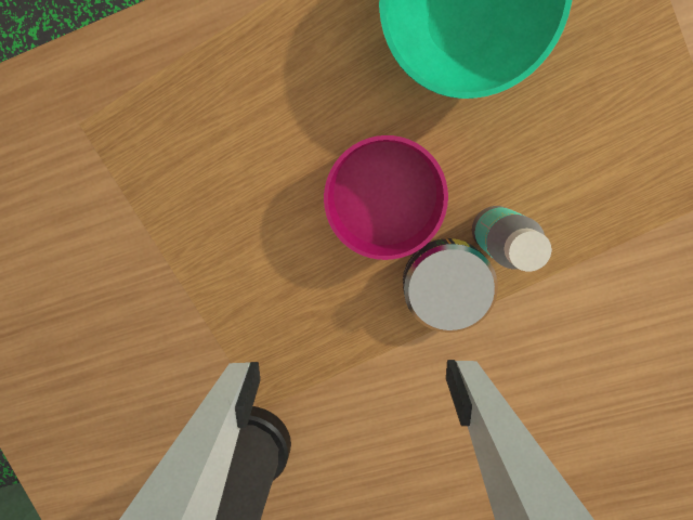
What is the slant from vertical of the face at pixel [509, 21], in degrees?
48
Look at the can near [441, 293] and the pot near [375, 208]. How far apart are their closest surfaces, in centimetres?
1
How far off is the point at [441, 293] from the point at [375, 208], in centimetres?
10
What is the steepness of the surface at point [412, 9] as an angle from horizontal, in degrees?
45
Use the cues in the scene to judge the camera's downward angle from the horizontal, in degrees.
76
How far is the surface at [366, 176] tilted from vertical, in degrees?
90
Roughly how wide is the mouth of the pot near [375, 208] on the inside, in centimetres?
10
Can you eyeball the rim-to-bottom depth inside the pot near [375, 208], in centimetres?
4
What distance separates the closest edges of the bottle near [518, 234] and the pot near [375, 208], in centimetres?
4
